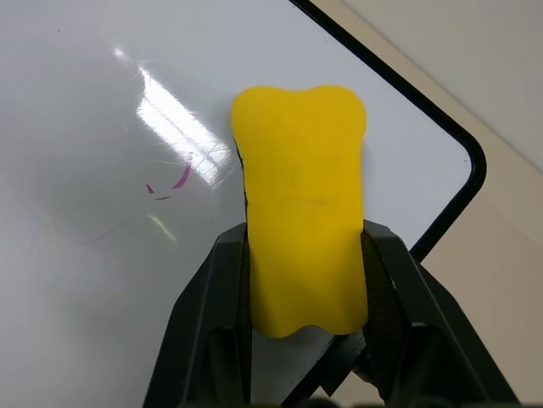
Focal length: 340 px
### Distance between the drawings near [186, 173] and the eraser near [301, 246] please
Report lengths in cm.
5.0 cm

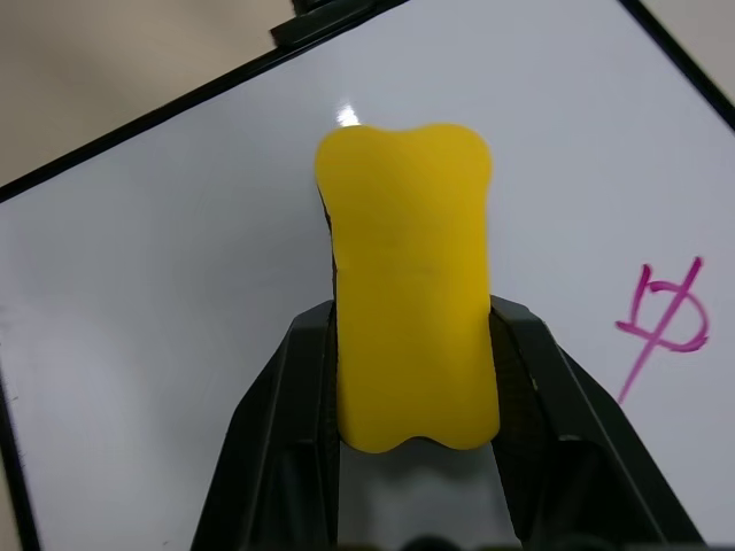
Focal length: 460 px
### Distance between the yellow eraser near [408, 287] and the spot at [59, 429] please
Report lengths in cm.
8.4 cm

